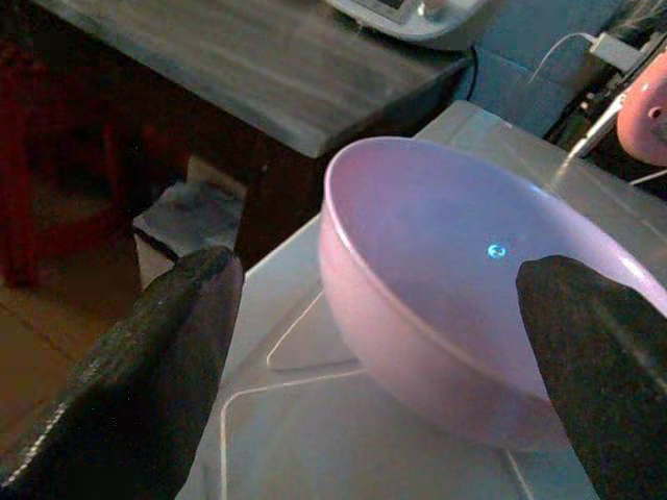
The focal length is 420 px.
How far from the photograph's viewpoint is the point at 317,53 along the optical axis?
1.512 ft

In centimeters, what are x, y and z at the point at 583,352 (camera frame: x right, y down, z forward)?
(4.5, 2.0, 7.4)

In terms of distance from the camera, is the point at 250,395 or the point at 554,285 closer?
the point at 554,285

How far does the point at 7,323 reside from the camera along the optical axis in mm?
853

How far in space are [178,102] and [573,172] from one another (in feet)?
1.421

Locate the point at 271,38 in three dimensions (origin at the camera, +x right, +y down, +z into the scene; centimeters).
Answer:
(-6.4, -21.6, 44.7)

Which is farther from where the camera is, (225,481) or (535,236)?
(535,236)

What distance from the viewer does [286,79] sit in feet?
1.213

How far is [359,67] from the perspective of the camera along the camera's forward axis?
0.475 meters

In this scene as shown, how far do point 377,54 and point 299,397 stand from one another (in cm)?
50.4

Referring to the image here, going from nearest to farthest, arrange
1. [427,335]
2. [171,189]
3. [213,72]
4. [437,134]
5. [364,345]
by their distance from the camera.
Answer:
[427,335] → [364,345] → [213,72] → [437,134] → [171,189]

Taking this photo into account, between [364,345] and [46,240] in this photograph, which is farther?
[46,240]

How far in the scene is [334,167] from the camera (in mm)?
154

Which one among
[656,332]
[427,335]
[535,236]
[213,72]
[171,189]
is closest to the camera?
[656,332]

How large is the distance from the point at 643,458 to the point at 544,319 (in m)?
0.031

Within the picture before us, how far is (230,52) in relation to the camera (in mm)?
375

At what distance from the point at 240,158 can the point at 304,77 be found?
0.331ft

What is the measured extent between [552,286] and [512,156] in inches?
16.04

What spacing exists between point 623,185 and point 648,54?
0.604ft

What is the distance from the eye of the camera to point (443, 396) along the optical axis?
0.357ft

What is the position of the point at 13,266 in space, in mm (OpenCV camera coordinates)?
(-685, 57, 897)

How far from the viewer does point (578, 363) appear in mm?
75

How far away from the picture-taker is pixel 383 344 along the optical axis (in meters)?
0.120
